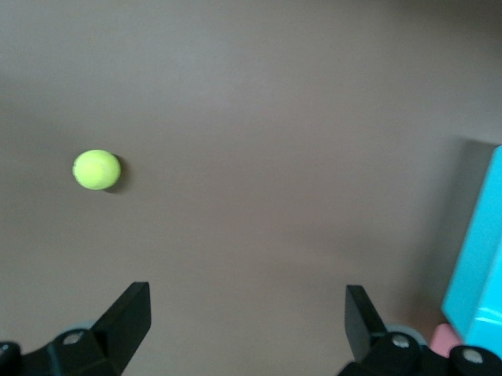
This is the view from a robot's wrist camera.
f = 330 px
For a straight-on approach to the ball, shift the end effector 10.0 in to the left and 0.8 in up.
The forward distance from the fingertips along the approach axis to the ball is 13.8 in.
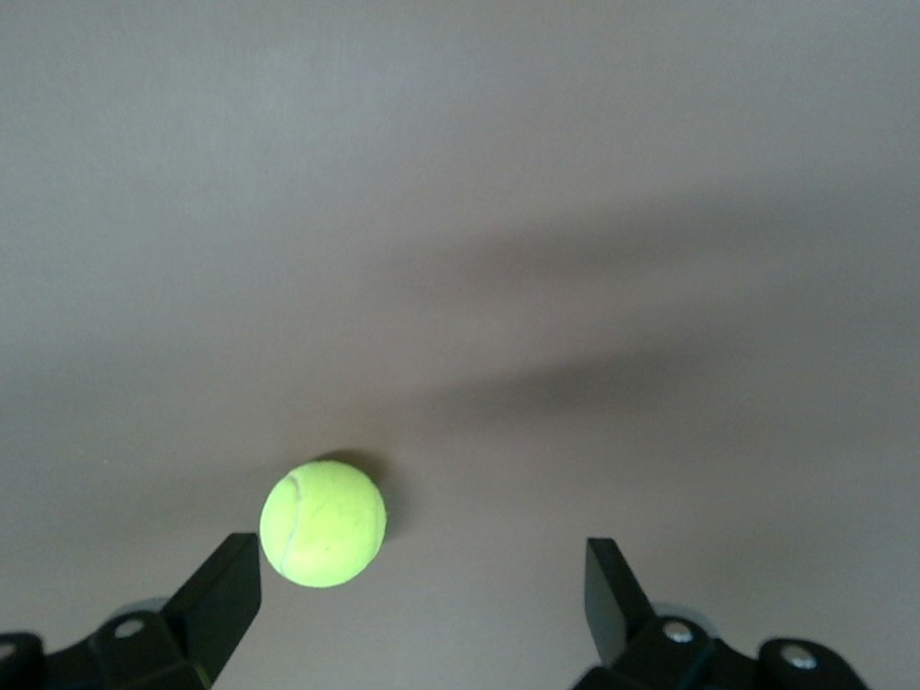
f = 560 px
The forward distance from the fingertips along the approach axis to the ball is 4.4 in.
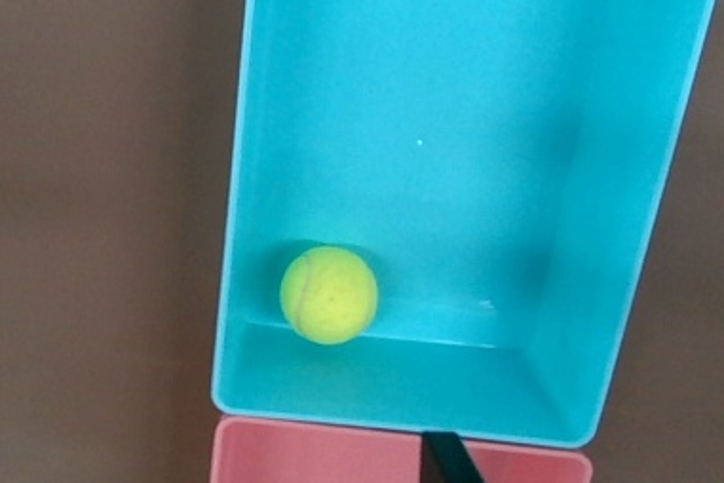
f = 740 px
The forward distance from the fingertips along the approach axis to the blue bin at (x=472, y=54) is 13.2 in.
